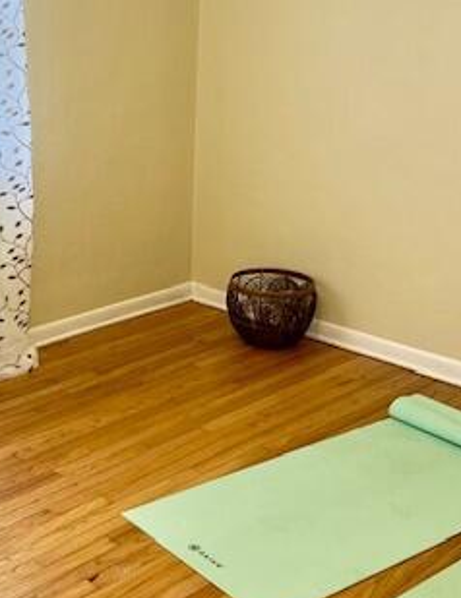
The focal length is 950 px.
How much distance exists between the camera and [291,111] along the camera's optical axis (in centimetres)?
396

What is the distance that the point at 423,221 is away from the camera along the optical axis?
365cm

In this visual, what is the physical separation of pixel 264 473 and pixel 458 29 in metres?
1.73

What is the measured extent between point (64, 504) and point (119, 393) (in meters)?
0.77

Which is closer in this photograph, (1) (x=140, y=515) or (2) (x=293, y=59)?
(1) (x=140, y=515)

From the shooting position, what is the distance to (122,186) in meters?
4.05

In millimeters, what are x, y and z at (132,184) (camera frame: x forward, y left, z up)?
(4098, 426, 499)

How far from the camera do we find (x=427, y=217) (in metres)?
3.64

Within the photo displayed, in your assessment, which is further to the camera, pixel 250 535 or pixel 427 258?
pixel 427 258

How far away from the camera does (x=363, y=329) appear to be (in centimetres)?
393

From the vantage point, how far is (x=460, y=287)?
3604 mm

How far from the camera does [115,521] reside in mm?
2660

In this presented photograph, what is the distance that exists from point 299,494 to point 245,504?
0.57 feet

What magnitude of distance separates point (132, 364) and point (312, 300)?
785mm

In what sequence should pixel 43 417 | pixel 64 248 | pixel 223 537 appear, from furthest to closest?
pixel 64 248 → pixel 43 417 → pixel 223 537

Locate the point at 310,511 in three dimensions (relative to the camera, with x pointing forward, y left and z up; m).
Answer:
(2.74, -0.23, -0.60)

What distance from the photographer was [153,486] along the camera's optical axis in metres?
2.85

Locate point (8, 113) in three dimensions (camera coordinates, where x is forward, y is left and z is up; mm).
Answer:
(3369, 801, 672)

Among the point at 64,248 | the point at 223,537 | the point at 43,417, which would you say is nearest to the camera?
the point at 223,537

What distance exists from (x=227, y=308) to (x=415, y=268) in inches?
33.2

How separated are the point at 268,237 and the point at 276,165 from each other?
325 mm

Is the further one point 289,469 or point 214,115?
point 214,115

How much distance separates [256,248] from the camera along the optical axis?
425 cm
